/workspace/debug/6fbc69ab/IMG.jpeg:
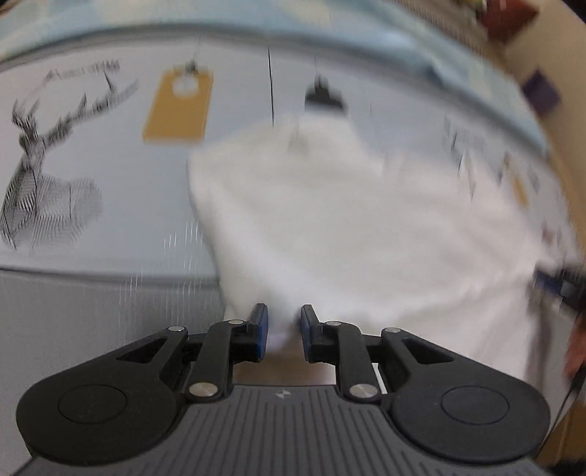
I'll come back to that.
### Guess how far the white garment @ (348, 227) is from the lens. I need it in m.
The distance from the camera to the white garment @ (348, 227) is 0.23 m.

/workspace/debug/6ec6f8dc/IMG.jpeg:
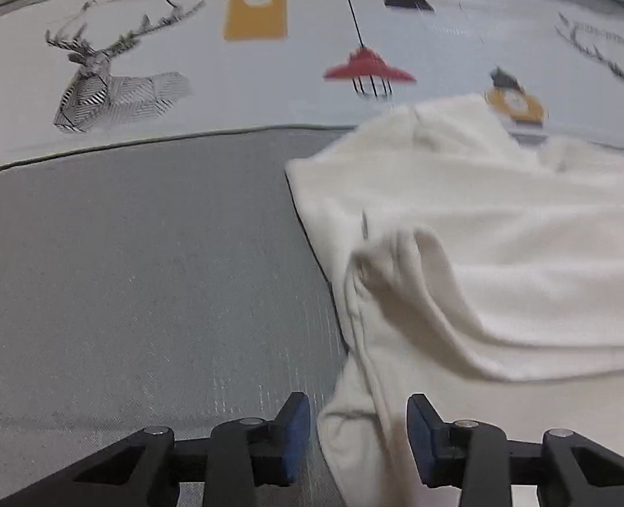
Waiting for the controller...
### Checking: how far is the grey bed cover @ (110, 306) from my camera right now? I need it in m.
The image puts the grey bed cover @ (110, 306) at a depth of 0.24 m.

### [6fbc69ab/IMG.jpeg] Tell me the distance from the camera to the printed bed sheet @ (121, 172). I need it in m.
The camera is separated from the printed bed sheet @ (121, 172) by 0.19 m.

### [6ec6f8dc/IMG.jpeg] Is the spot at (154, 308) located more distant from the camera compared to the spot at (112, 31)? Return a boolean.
False

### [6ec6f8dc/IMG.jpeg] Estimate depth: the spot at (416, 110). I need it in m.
The depth of the spot at (416, 110) is 0.30 m.

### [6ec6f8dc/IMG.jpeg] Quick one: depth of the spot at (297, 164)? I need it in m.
The camera is separated from the spot at (297, 164) by 0.29 m.

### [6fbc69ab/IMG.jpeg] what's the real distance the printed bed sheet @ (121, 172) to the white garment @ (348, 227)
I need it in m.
Measured in 3D, the distance from the printed bed sheet @ (121, 172) to the white garment @ (348, 227) is 0.20 m.

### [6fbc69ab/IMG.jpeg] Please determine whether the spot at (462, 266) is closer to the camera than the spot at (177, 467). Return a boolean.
False

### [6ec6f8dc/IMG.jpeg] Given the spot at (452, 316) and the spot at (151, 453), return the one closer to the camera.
In the depth comparison of the spot at (452, 316) and the spot at (151, 453), the closer one is the spot at (151, 453).

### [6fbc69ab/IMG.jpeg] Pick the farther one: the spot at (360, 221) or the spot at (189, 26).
Of the spot at (360, 221) and the spot at (189, 26), the more remote from the camera is the spot at (189, 26).

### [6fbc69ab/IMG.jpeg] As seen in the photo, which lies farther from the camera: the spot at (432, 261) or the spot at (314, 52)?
Of the spot at (432, 261) and the spot at (314, 52), the one sitting further away is the spot at (314, 52).

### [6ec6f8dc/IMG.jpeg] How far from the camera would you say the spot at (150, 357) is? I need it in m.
The distance between the lens and the spot at (150, 357) is 0.22 m.

